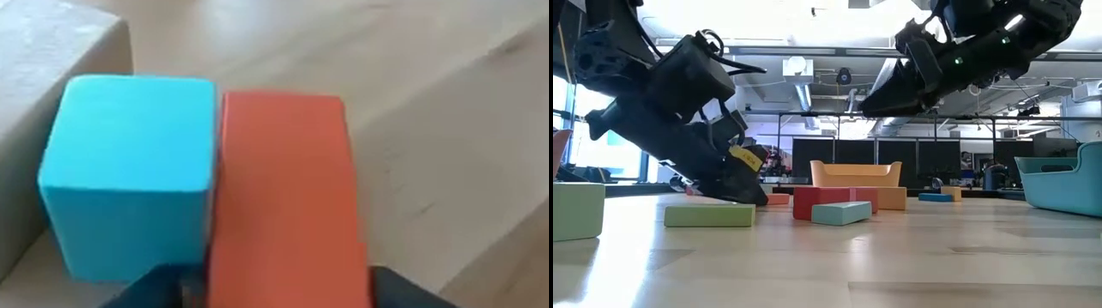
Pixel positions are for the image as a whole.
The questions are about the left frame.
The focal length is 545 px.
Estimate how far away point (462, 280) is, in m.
0.112
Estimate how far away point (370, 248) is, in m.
0.116
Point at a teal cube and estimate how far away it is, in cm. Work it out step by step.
Location: (133, 174)
Opposite edges: (39, 176), (213, 181)
Size in the image = sqrt((213 - 39)**2 + (181 - 176)**2) = 174 px
Actual size ~ 2.7 cm
Depth = focal length * actual size / size in the image = 545 * 2.7 / 174 = 8.5 cm
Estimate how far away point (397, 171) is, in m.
0.130
